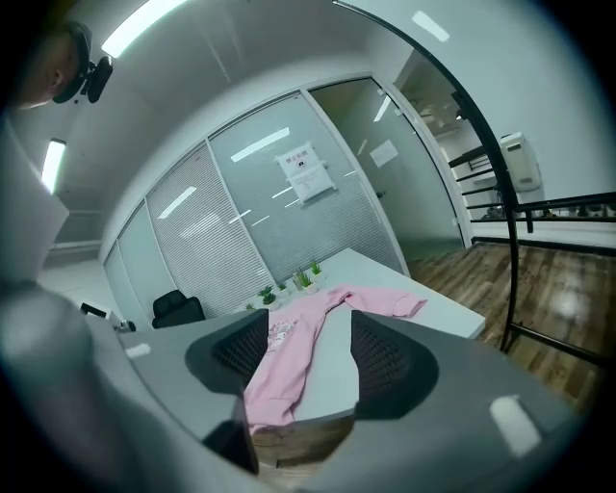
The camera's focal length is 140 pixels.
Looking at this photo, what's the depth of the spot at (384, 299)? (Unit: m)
0.35 m
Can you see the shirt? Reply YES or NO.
YES
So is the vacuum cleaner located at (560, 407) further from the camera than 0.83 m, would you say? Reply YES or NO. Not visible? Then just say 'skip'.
skip
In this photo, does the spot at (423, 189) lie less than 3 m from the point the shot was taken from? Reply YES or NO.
YES
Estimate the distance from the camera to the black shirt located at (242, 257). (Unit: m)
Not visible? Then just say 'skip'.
skip
